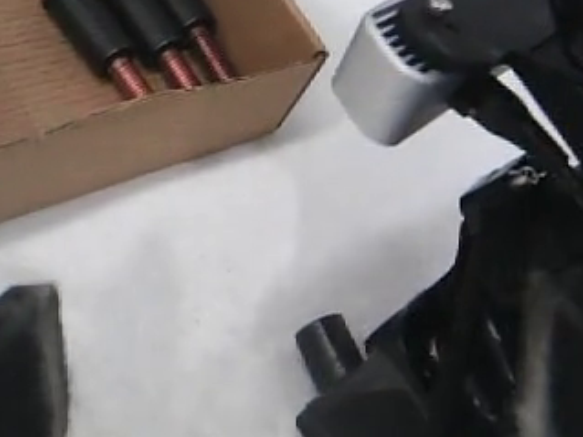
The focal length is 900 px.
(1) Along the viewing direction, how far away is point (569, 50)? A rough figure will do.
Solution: Estimated at 18 centimeters.
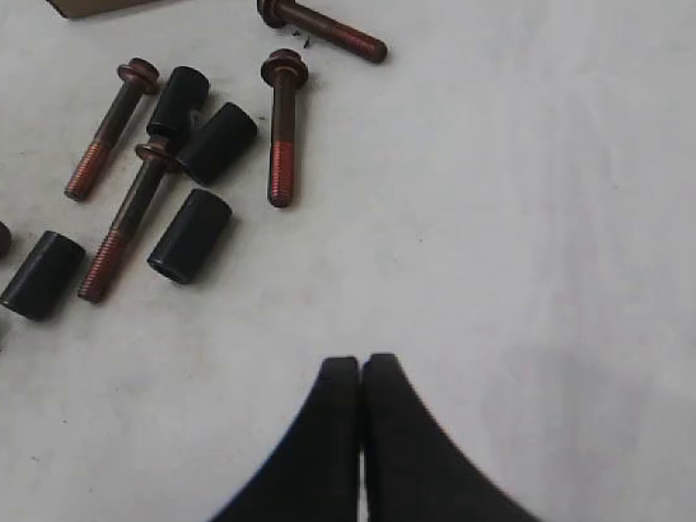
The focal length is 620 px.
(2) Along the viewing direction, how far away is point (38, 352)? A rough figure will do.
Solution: Estimated at 24 centimeters.
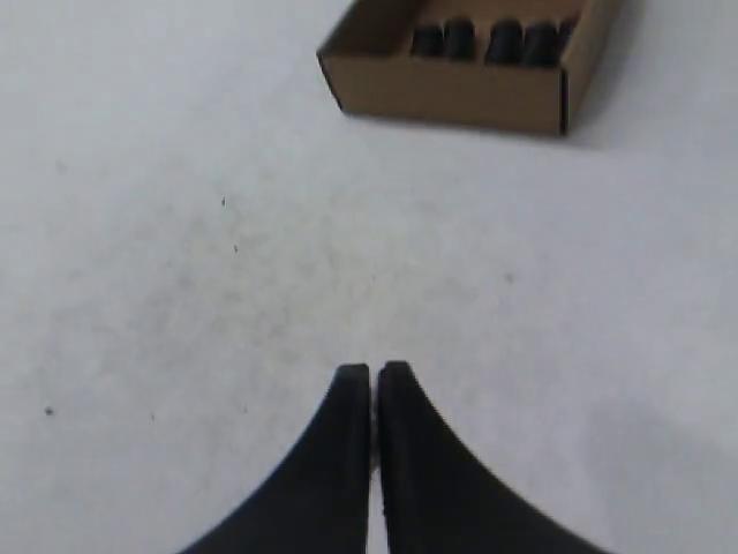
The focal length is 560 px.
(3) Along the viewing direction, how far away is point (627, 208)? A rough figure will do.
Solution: Estimated at 28 centimeters.
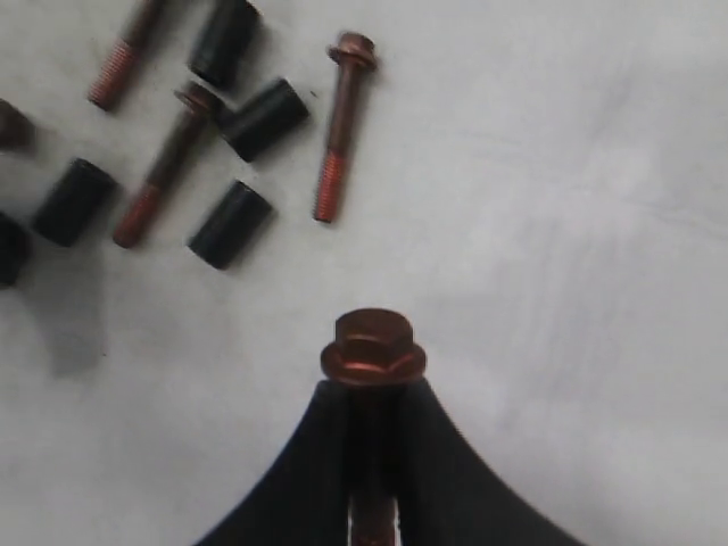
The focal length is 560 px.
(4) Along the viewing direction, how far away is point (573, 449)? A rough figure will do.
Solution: Estimated at 21 centimeters.
